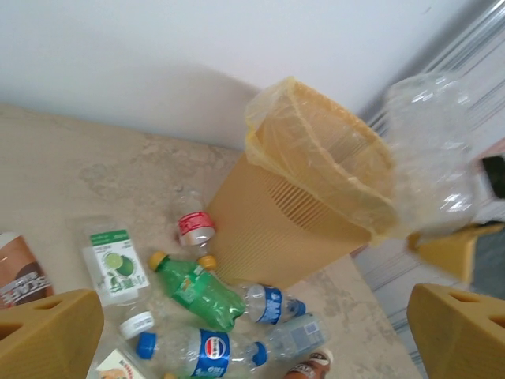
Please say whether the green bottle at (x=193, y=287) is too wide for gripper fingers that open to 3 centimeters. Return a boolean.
true
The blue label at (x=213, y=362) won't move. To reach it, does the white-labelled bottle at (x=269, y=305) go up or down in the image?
down
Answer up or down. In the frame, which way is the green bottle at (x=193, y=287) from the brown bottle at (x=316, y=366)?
up
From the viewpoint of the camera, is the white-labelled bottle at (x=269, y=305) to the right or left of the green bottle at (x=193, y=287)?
right
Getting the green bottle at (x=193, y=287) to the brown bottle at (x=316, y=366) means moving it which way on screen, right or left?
right
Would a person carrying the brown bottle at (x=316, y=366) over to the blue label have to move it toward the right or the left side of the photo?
left
